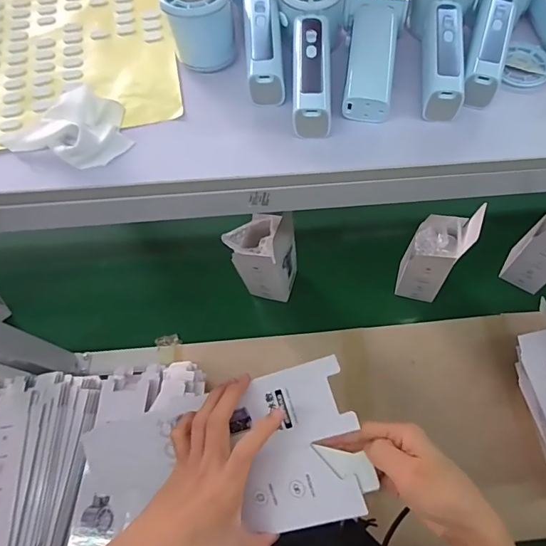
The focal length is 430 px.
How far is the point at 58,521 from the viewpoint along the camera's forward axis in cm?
60.6

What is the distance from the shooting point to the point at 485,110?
362mm

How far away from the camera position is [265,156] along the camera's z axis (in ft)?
1.30

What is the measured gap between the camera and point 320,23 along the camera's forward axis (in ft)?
1.16

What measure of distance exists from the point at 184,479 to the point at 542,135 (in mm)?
434

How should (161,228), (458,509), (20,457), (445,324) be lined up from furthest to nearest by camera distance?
(161,228) → (445,324) → (20,457) → (458,509)

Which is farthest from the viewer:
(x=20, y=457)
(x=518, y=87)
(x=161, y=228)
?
(x=161, y=228)

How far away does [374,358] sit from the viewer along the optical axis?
0.73 meters

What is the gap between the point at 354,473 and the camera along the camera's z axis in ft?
1.24

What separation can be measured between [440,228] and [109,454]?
57.1 centimetres

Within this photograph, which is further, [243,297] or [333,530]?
[243,297]

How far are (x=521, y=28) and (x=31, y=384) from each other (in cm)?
76.9

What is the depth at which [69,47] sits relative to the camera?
1.425 feet

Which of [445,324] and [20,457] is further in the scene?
[445,324]

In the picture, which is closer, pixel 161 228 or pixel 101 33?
pixel 101 33

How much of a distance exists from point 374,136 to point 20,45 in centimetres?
35.9

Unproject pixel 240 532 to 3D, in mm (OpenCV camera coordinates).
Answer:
(-24, 220, 380)

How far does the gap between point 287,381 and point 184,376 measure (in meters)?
0.30

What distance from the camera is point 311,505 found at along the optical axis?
390 mm

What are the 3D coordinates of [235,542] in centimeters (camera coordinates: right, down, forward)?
(-2.9, 22.6, 37.8)

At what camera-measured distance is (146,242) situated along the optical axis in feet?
3.02

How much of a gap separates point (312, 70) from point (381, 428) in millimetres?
309

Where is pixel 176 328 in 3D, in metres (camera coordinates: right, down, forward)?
(-0.197, 0.115, 0.944)
